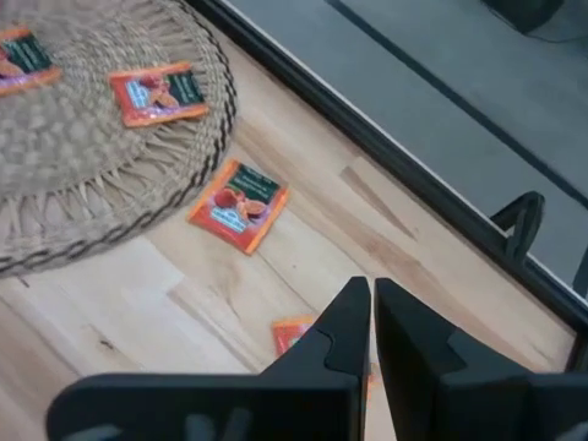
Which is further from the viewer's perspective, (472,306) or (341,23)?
(341,23)

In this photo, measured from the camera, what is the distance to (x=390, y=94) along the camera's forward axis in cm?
179.9

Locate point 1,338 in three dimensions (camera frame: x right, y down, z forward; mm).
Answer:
(-196, 80, 290)

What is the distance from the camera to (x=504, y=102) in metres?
1.96

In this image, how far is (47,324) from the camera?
0.981 ft

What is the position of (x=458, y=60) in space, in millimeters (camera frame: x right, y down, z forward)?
(873, -846, 2033)

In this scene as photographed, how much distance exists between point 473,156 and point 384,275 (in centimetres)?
158.4

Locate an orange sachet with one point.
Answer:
(297, 333)

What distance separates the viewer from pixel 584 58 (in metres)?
2.34

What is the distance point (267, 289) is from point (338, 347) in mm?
280

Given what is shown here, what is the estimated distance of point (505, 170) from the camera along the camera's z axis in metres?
1.74

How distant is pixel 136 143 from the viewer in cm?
37.4

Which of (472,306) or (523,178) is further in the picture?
(523,178)

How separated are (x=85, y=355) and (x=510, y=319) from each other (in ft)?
1.22

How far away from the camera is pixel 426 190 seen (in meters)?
0.41

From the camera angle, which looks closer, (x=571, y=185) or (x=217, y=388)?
(x=217, y=388)

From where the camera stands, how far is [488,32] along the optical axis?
7.260 feet

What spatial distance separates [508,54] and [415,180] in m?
2.26
